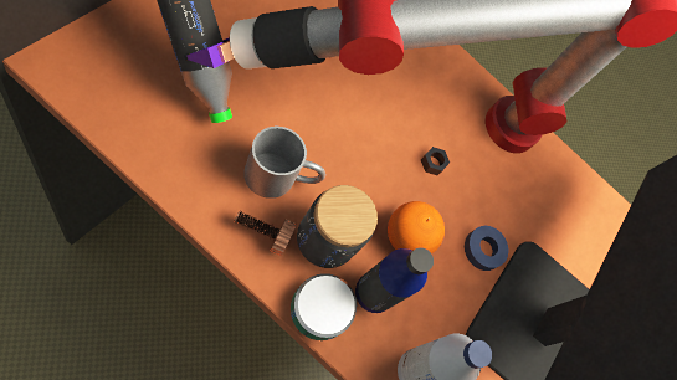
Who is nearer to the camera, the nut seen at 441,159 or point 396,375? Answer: point 396,375
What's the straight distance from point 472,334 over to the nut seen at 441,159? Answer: approx. 28.3 centimetres
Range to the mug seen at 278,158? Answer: approx. 88.1 centimetres
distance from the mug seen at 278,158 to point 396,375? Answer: approx. 35.4 centimetres
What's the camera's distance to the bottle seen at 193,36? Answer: approx. 77.8 centimetres
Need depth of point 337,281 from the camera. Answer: approx. 80.1 centimetres
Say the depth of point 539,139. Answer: approx. 99.7 centimetres
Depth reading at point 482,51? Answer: approx. 220.0 centimetres
